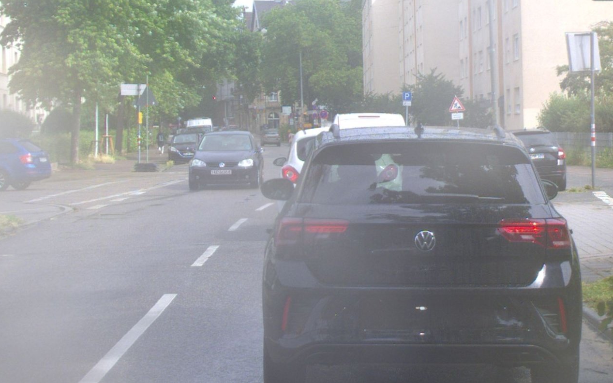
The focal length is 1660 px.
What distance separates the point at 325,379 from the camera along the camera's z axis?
8.95 meters

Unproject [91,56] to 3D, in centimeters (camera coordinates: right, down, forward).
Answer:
(-821, -512, 6347)

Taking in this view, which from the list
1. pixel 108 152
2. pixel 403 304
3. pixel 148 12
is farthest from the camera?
pixel 108 152

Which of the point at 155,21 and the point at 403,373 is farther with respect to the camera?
the point at 155,21

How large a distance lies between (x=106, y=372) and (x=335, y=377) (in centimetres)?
232

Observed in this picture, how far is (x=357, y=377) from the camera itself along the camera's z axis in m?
8.68

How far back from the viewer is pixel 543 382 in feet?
28.6

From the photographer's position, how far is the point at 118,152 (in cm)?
7754

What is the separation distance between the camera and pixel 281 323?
28.8 ft

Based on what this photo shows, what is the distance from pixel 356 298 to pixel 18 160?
37.0 meters

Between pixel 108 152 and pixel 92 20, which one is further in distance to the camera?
pixel 108 152

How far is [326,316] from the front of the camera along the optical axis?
346 inches

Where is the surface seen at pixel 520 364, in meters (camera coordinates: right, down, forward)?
(1.12, 0.90, 8.67)

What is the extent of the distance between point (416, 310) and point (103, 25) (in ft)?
184

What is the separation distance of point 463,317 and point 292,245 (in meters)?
0.98

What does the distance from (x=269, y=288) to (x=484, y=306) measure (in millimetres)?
1130

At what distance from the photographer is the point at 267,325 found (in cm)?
885

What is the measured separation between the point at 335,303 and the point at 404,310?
37cm

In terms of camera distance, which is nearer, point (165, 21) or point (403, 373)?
point (403, 373)

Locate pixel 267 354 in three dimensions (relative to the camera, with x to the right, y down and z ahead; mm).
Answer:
(-206, 857, 8792)

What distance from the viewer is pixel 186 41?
65.9 metres

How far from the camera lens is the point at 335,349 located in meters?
8.81

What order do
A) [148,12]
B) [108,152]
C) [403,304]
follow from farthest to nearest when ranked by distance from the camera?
[108,152], [148,12], [403,304]
